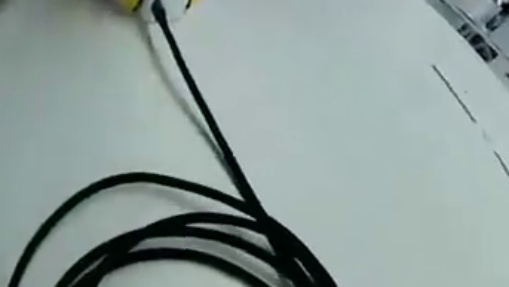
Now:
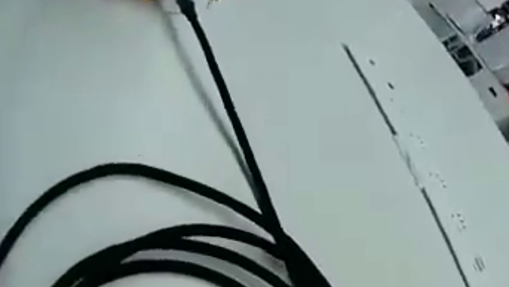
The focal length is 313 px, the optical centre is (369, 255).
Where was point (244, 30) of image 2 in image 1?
[391, 57]
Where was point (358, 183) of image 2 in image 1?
[471, 145]
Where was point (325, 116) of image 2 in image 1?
[447, 110]
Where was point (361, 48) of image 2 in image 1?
[438, 63]
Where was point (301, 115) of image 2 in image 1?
[439, 110]
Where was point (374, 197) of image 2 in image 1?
[479, 152]
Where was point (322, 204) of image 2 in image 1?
[464, 153]
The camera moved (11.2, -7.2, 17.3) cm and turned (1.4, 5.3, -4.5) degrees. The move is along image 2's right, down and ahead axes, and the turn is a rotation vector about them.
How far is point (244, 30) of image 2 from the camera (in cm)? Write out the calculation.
Match in image 1: (391, 57)
Lens distortion: too large to triangulate
Estimated depth ≈ 17.9 cm
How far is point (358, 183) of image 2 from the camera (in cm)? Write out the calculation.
Match in image 1: (471, 145)
Lens distortion: too large to triangulate
Estimated depth ≈ 20.3 cm
